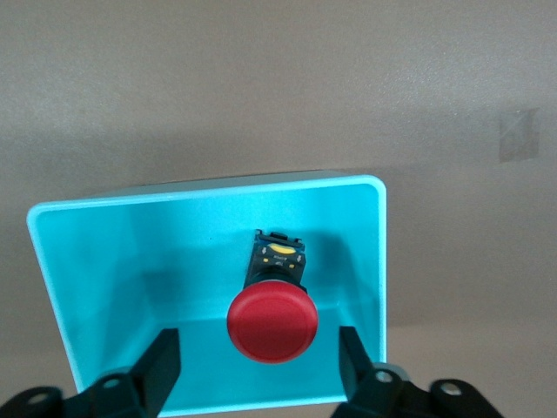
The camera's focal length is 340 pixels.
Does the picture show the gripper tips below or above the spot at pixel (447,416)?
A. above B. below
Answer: A. above
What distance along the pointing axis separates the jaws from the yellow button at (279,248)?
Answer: 0.9 centimeters
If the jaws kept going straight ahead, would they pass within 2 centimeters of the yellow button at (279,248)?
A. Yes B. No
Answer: B. No
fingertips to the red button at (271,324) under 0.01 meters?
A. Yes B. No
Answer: B. No
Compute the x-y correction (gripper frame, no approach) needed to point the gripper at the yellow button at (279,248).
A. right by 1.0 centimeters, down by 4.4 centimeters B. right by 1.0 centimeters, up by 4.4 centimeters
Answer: B. right by 1.0 centimeters, up by 4.4 centimeters
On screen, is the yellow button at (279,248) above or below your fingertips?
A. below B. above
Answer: B. above
